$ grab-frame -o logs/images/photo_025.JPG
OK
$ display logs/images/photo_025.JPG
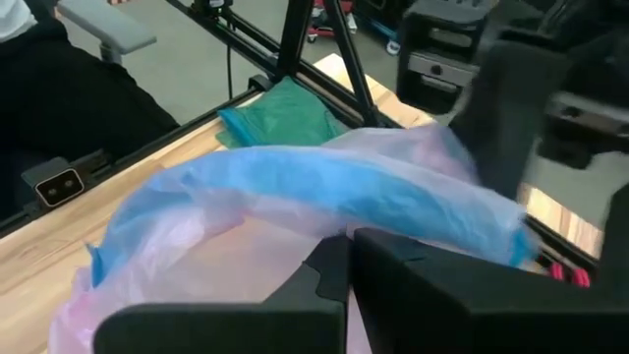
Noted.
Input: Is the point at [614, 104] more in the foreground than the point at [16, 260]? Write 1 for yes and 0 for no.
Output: 1
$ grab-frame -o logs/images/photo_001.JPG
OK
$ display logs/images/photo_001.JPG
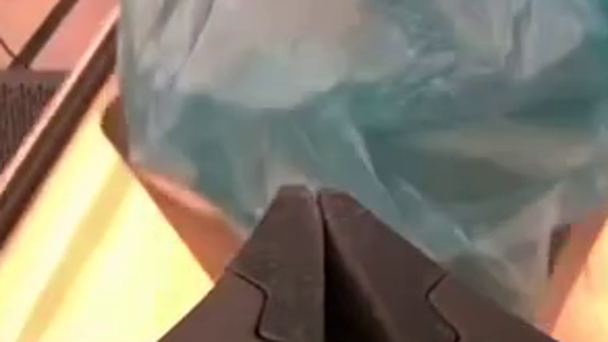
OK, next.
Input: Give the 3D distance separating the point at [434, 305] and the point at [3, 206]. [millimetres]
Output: 547 mm
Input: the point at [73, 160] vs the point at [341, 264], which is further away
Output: the point at [73, 160]
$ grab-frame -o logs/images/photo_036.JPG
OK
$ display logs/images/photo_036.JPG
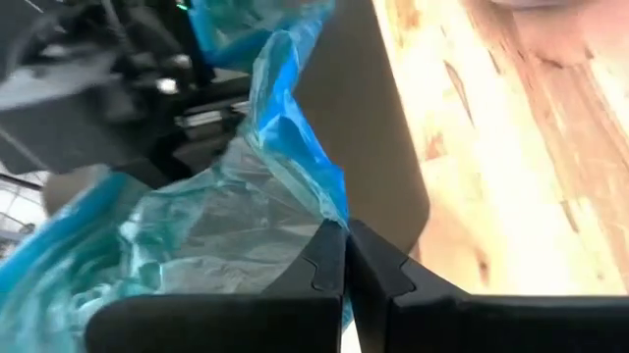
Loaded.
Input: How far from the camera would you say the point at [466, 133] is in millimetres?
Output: 321 mm
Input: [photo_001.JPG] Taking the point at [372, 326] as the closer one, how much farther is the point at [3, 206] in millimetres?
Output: 477 mm
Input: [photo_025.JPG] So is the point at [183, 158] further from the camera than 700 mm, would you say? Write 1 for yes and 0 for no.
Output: 0
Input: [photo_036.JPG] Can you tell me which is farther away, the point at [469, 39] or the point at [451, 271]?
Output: the point at [469, 39]
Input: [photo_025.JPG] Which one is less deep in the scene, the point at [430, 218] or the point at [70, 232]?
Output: the point at [430, 218]
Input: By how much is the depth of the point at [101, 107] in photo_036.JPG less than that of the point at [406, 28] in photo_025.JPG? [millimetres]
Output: 52 mm
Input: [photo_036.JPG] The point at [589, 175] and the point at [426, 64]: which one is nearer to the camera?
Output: the point at [589, 175]
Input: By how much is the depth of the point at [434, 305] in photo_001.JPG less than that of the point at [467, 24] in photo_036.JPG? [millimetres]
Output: 305 mm
